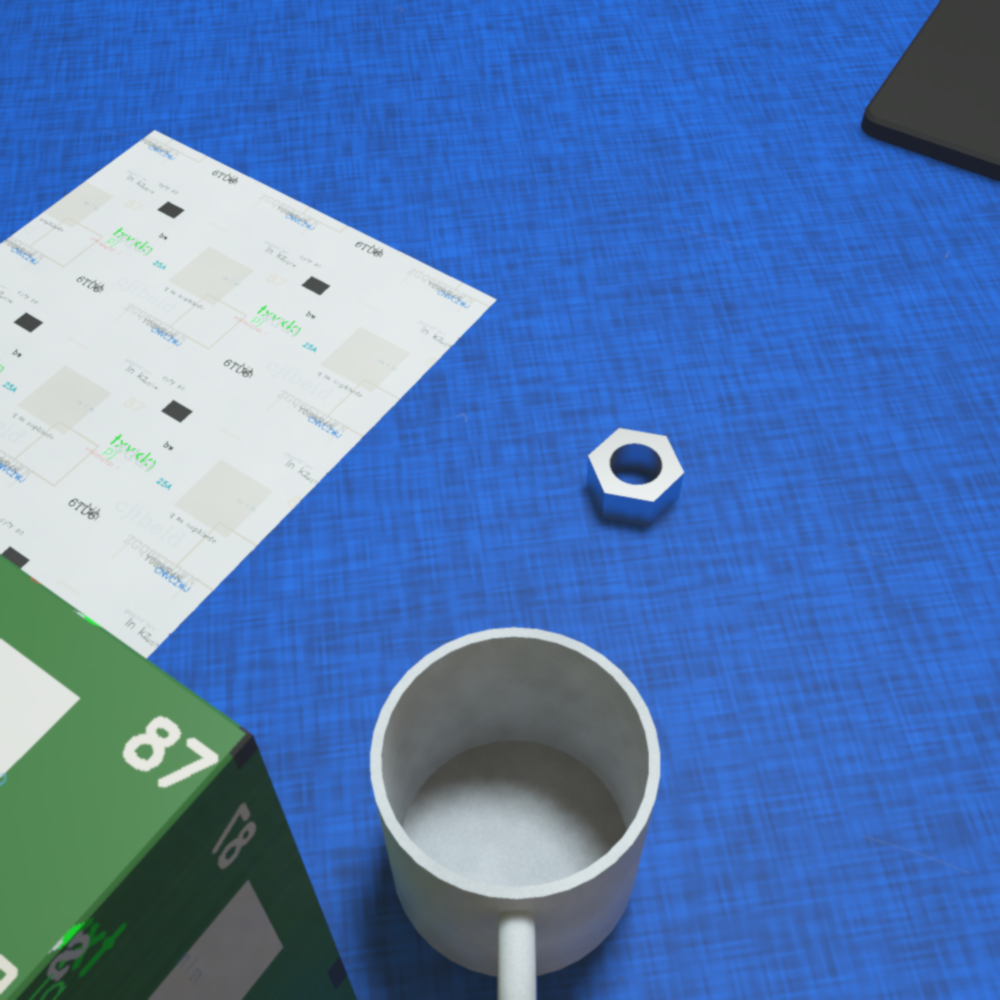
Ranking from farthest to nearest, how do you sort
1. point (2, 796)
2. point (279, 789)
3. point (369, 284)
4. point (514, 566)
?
point (369, 284), point (514, 566), point (279, 789), point (2, 796)

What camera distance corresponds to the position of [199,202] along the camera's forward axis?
583mm

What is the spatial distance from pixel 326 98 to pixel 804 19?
265 mm

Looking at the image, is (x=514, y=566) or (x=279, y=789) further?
(x=514, y=566)

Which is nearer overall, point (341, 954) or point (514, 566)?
point (341, 954)

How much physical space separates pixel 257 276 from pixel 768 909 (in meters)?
0.345

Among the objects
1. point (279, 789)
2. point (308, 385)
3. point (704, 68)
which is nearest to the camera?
point (279, 789)

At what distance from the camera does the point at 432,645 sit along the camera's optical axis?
1.450 feet

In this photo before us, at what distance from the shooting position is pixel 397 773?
37.1cm

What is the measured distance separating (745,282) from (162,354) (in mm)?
259

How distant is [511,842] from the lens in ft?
1.295

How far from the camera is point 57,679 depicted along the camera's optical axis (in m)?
0.215

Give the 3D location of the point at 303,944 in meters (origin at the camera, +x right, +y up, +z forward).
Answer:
(-0.046, -0.105, 0.288)

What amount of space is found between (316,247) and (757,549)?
0.248 metres

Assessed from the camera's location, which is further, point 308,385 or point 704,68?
point 704,68

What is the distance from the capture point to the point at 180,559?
46.4 centimetres

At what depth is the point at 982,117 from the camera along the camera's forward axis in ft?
1.965

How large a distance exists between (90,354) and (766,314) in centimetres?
29.4

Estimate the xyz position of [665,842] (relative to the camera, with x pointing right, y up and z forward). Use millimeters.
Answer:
(54, -112, 399)

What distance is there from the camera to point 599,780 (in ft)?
1.335

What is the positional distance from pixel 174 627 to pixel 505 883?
0.505 feet

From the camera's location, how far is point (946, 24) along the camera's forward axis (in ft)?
2.115

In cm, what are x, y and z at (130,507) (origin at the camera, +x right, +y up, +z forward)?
(-14.5, -0.3, 47.8)
